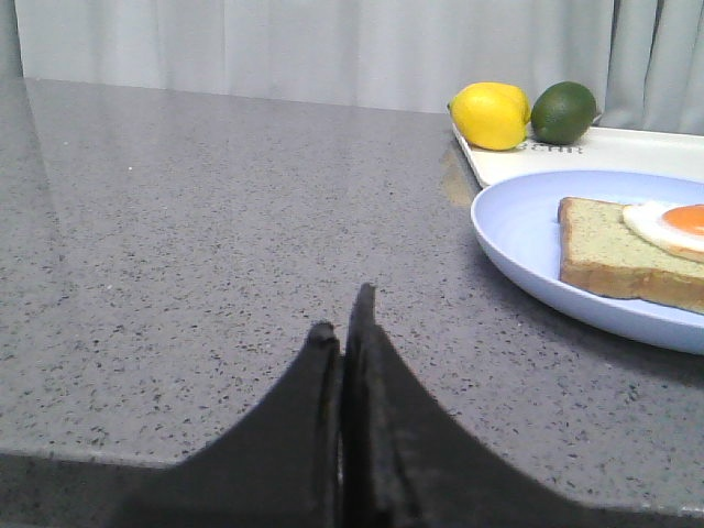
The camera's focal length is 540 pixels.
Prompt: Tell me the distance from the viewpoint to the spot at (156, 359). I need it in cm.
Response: The distance from the camera to the spot at (156, 359) is 23.6 cm.

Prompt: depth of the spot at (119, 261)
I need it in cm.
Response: From the viewpoint of this photo, the spot at (119, 261) is 31.3 cm away.

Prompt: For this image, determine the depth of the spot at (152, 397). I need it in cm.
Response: The distance from the camera to the spot at (152, 397) comes out to 21.5 cm.

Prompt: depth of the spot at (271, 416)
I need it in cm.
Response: The image puts the spot at (271, 416) at a depth of 7.4 cm.

